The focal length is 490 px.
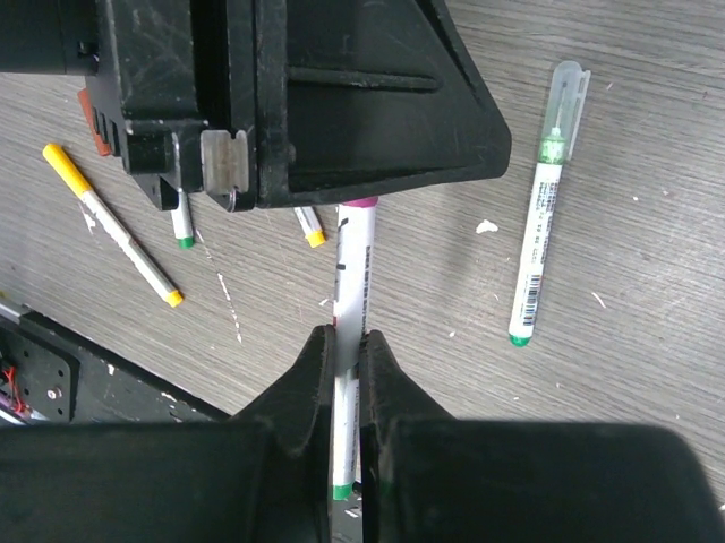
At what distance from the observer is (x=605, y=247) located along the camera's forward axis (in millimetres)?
233

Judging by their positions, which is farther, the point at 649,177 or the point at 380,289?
the point at 380,289

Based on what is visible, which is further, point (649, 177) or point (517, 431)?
point (649, 177)

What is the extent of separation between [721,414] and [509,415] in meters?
0.099

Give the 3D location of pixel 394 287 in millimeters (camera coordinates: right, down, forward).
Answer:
(18, 9, 279)

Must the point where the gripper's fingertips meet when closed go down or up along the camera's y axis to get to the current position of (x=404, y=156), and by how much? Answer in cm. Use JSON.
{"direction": "up", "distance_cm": 4.8}

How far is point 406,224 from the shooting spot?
0.266 m

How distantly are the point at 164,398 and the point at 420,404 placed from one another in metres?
0.338

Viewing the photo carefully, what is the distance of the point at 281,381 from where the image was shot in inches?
3.82

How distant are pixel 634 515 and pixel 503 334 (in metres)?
0.241

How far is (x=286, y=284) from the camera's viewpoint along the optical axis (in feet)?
1.000

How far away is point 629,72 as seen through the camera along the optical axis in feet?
0.693

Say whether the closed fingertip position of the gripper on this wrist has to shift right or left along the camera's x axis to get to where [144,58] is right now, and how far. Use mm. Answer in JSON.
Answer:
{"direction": "left", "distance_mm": 25}

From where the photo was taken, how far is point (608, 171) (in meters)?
0.224

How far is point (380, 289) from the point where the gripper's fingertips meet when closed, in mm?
134

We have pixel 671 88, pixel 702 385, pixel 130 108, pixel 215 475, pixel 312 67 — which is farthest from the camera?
pixel 702 385

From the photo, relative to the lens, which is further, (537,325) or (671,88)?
(537,325)

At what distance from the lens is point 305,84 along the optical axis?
9.8cm

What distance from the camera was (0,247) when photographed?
0.398m

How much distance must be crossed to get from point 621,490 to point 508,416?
0.262m

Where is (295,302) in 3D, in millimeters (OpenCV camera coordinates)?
(-42, 20, 306)

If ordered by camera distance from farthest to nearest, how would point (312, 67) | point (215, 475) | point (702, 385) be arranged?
1. point (702, 385)
2. point (312, 67)
3. point (215, 475)

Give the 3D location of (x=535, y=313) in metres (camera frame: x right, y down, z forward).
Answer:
(0.089, 0.022, 0.253)

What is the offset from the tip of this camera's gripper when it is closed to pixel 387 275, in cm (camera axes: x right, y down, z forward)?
(1.9, -1.8, 12.9)

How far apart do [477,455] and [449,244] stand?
233 millimetres

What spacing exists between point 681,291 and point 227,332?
26.4cm

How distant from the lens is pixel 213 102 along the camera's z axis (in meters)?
0.087
